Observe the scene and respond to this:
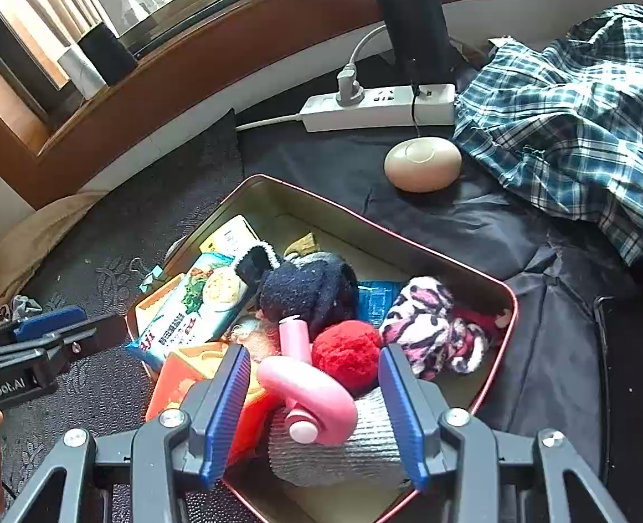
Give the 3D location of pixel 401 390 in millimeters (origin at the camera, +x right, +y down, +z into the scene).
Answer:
(23, 37, 91)

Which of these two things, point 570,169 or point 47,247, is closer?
point 570,169

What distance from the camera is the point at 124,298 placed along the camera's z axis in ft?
1.183

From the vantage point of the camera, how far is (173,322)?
0.200 metres

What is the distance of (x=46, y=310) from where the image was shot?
437 mm

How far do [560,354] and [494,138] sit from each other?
0.624 ft

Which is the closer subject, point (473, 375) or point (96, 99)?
point (473, 375)

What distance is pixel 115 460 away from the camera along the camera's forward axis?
0.201 feet

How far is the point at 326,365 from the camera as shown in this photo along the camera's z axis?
17.1cm

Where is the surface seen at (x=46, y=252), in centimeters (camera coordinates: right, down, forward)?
(-55.3, -1.9, 52.1)

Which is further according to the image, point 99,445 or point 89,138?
point 89,138

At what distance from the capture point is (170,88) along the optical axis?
0.449 meters

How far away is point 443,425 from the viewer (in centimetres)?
7.3

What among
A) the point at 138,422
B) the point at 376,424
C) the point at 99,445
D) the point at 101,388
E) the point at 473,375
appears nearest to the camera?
the point at 99,445

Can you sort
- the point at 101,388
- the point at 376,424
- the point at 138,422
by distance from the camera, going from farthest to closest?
1. the point at 101,388
2. the point at 138,422
3. the point at 376,424

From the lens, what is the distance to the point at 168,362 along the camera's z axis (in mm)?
159

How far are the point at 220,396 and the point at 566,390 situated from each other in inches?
7.95

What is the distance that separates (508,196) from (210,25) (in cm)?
45.3

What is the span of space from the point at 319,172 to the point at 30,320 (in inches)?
11.99

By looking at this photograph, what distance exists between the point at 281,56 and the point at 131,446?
0.535m

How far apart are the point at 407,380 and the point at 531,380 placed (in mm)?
141

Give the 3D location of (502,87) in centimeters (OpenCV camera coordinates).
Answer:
(21.1, -20.2, 31.8)

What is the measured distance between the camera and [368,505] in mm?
168
